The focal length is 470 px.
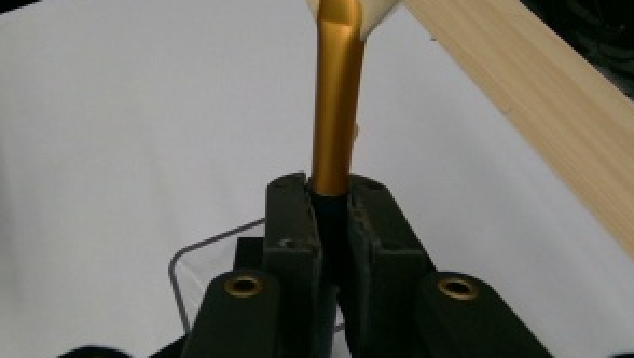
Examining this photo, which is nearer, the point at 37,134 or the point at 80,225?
the point at 80,225

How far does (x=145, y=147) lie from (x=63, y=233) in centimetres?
7.5

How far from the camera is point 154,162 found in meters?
0.30

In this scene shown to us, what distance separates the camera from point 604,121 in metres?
0.34

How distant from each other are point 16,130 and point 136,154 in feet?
0.32

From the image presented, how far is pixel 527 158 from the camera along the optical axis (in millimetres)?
296

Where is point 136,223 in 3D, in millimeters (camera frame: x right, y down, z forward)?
(-110, 27, 278)

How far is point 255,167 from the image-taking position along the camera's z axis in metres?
0.30

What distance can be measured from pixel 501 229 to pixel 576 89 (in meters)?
0.15

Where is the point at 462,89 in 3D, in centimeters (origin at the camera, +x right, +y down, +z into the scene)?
(9.7, -6.0, 32.5)

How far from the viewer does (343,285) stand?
0.09 metres

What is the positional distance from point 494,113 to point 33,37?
0.36 meters

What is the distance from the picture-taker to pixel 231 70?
13.42 inches

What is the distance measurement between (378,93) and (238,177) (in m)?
0.11

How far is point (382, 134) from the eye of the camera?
30.7 cm

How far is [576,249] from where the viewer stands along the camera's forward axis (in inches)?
10.45

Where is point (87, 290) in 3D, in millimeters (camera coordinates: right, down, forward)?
(-131, 64, 257)

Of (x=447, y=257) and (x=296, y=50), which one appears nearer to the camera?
(x=447, y=257)

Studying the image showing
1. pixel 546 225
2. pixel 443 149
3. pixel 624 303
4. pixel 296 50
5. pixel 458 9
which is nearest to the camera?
pixel 624 303

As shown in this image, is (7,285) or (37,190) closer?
(7,285)

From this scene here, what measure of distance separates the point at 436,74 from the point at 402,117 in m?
0.05

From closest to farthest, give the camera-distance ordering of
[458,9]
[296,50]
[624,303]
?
[624,303] < [296,50] < [458,9]

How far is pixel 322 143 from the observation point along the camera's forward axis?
9.0 cm
